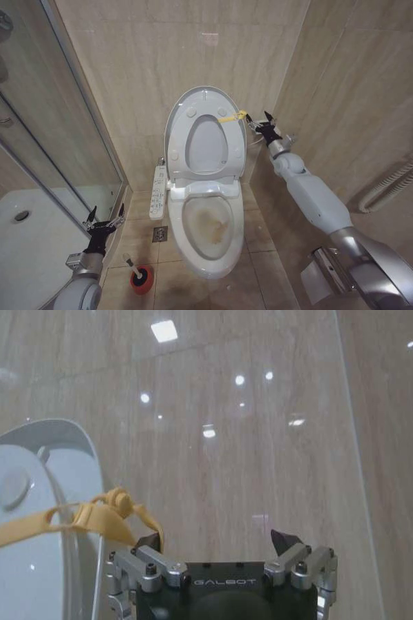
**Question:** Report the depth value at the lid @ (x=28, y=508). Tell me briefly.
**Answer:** I'd say 199 mm.

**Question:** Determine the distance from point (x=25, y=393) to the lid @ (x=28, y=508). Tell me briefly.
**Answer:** Estimated: 561 mm.

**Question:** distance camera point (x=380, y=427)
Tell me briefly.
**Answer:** 320 mm from the camera.

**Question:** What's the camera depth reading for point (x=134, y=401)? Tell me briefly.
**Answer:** Roughly 532 mm from the viewpoint.

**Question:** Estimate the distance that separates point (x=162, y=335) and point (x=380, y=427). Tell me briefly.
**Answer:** Close to 466 mm.

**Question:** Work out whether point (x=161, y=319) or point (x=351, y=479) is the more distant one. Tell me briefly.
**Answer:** Farther: point (x=161, y=319)

